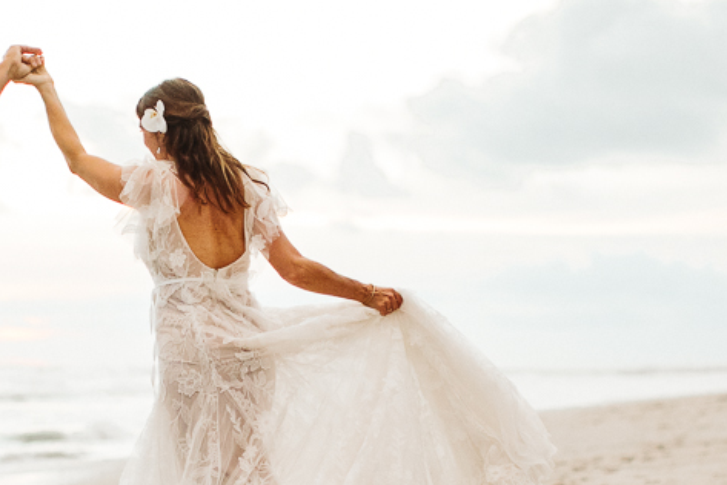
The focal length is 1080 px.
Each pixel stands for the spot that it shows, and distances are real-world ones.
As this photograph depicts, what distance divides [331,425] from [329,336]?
13.8 inches

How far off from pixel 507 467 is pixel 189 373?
1196mm

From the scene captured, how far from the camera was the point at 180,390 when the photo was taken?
3848mm

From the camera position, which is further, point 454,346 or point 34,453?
point 34,453

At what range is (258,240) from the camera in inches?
155

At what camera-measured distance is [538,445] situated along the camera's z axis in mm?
4010

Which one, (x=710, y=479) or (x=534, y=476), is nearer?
(x=534, y=476)

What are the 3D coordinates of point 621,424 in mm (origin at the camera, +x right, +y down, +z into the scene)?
(3709, 2671, 16278)

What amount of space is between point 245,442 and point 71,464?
1149 centimetres

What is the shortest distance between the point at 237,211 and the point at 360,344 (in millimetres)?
694

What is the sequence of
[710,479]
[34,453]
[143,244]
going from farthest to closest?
1. [34,453]
2. [710,479]
3. [143,244]

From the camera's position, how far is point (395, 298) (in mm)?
4114

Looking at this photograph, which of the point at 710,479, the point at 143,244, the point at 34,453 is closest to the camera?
the point at 143,244

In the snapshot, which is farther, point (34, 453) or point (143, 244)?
point (34, 453)

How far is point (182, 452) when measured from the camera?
385 centimetres

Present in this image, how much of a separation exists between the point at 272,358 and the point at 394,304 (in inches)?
19.8

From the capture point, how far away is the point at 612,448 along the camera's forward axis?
497 inches

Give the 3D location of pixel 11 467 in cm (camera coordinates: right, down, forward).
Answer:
(-482, 309, 1418)

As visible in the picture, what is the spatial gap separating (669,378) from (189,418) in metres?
34.2

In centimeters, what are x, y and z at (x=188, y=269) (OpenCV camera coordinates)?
(-63, 10, 387)

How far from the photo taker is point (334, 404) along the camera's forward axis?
3962 millimetres

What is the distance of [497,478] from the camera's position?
12.9 feet

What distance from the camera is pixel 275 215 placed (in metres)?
3.96
